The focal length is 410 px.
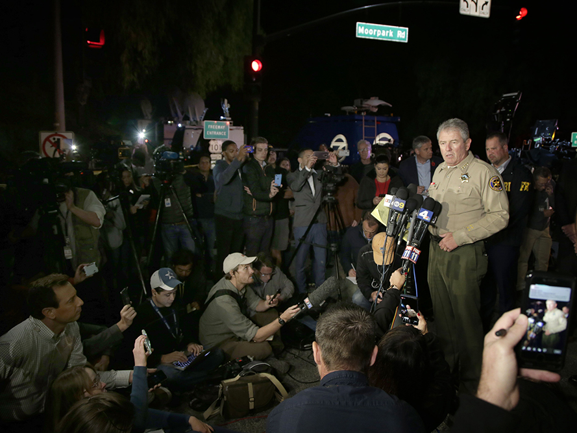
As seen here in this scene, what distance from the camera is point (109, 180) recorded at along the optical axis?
201 inches

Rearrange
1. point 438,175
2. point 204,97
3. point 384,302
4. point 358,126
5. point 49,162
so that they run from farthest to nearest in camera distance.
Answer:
point 204,97 > point 358,126 > point 49,162 > point 438,175 > point 384,302

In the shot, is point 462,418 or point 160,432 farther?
point 160,432

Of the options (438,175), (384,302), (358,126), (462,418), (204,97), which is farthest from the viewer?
(204,97)

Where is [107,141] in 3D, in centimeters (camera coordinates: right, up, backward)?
(-227, 94, -520)

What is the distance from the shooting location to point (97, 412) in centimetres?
197

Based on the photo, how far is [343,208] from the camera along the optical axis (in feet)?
20.8

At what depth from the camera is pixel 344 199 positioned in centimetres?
633

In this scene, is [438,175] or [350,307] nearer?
[350,307]

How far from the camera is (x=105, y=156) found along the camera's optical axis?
5.00 meters

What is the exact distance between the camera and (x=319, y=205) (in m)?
5.80

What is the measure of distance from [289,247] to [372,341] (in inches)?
185

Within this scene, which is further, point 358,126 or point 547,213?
point 358,126

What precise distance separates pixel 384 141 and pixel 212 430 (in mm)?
10387

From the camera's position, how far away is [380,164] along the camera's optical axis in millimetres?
5464

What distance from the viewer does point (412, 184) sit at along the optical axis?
3.10 metres

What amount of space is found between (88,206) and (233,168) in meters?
1.88

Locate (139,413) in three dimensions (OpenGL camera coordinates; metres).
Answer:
(-0.88, -1.16, -2.44)

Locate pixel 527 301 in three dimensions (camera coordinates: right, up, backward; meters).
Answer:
(0.83, -0.29, -1.43)

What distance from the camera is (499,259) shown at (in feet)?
13.3

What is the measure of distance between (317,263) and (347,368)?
13.1ft

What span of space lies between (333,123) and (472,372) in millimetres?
10116

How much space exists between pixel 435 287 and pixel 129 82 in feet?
32.1
